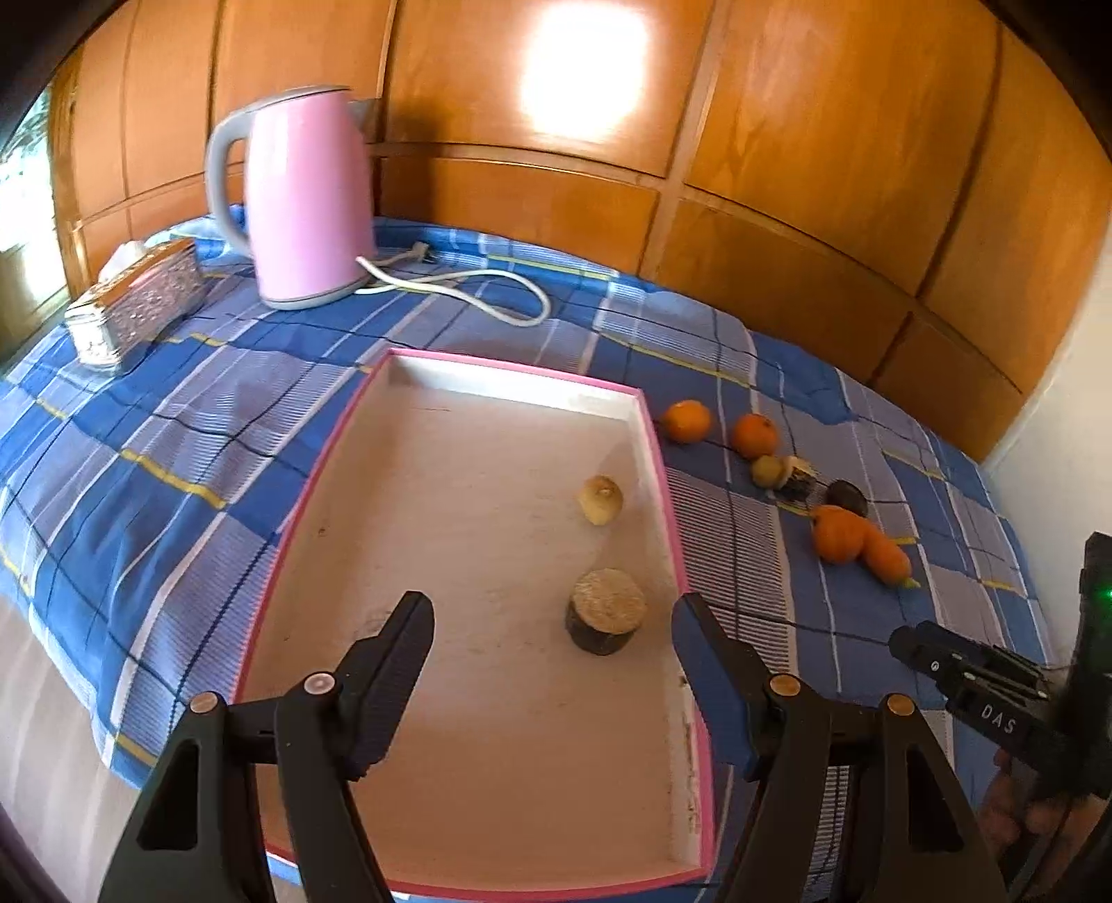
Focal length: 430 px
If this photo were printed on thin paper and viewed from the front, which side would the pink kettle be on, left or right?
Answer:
Left.
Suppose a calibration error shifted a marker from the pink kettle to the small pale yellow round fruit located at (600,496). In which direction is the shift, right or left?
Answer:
Right.
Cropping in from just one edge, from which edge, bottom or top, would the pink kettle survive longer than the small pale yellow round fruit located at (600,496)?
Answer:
Bottom.
